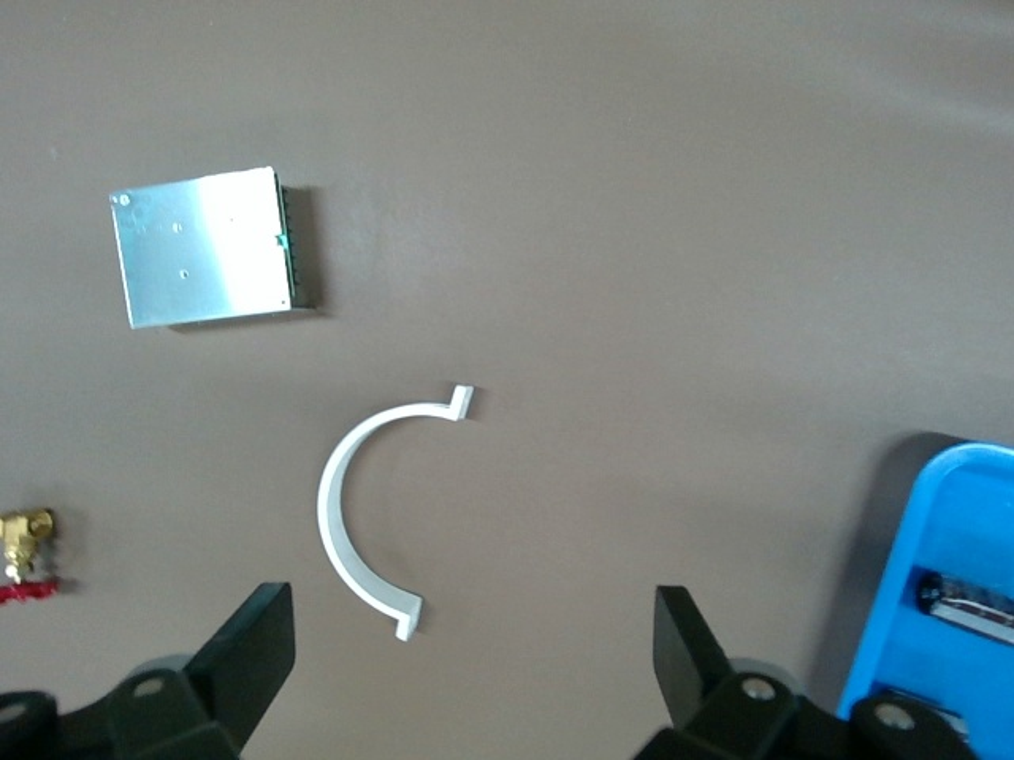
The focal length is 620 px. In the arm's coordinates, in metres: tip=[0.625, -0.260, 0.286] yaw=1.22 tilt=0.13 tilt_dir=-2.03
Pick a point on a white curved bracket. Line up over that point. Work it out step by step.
White curved bracket: pixel (382, 594)
Going straight down, the gripper lands at: (550, 440)
Gap right in the picture ≈ -0.130 m
Gap up in the picture ≈ -0.117 m
Picture right, in the arm's axes = (cos(yaw), sin(yaw)) = (cos(1.22), sin(1.22)) = (0.344, 0.939)
Picture up, in the arm's axes = (-sin(yaw), cos(yaw)) = (-0.939, 0.344)
Move = gap right × picture right + gap up × picture up = -0.130 × (0.344, 0.939) + (-0.117) × (-0.939, 0.344) = (0.065, -0.162) m
Goal = tip + move = (0.625, -0.260) + (0.065, -0.162) = (0.690, -0.422) m
Length of the move = √(0.065² + (-0.162)²) = 0.175 m
Lined up before moving (within 0.02 m)? 0.175 ≥ 0.02, so no
